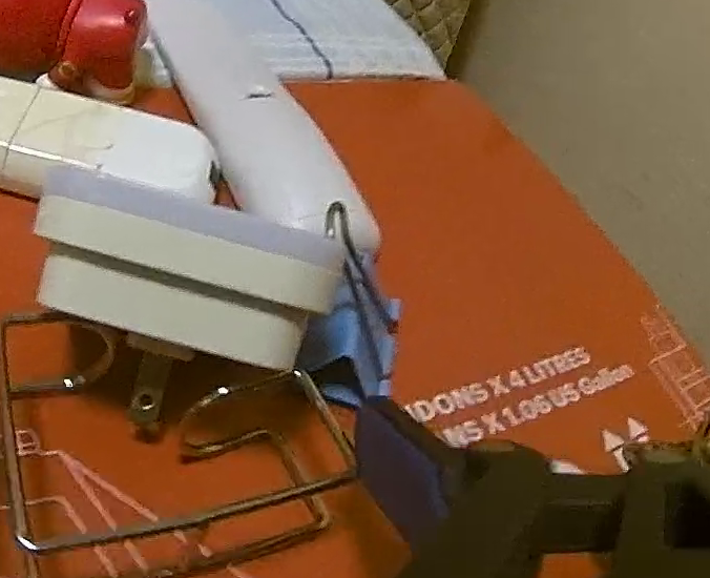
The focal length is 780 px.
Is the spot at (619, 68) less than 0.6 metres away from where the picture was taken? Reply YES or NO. NO
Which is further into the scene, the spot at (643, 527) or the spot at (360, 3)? the spot at (360, 3)
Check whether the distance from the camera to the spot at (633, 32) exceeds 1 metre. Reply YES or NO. NO
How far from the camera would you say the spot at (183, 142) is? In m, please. about 0.234 metres
